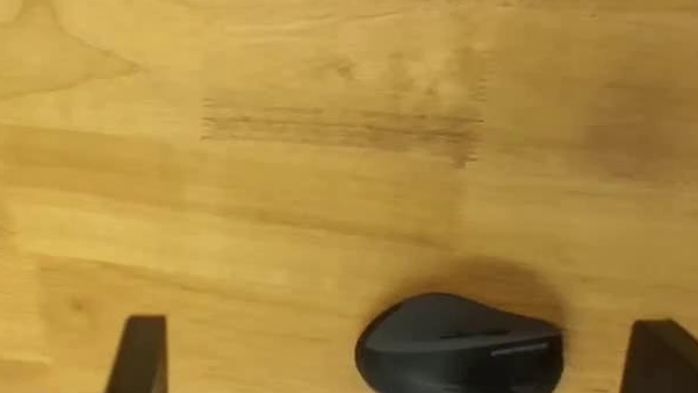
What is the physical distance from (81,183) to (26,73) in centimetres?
6.5

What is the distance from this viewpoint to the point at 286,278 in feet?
1.529

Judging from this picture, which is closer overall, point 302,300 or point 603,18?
point 603,18

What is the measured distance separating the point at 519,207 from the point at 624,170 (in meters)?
0.049

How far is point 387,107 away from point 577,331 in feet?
0.507

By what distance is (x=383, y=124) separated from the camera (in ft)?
1.399

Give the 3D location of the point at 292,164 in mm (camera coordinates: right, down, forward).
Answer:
(-30, -16, 440)

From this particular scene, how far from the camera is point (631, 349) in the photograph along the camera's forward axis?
16.3 centimetres

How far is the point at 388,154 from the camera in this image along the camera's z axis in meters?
0.432

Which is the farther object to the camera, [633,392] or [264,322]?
[264,322]

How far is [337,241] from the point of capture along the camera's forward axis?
454 millimetres

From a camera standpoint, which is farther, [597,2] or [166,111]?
[166,111]

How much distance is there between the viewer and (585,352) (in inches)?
18.20

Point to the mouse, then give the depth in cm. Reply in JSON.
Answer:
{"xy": [461, 361], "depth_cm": 42.9}

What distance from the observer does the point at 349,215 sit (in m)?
0.447

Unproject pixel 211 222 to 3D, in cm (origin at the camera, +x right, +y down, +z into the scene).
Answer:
(-7.5, 1.4, 45.8)

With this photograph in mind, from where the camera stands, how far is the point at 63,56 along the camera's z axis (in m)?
0.429

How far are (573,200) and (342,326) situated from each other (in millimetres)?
138
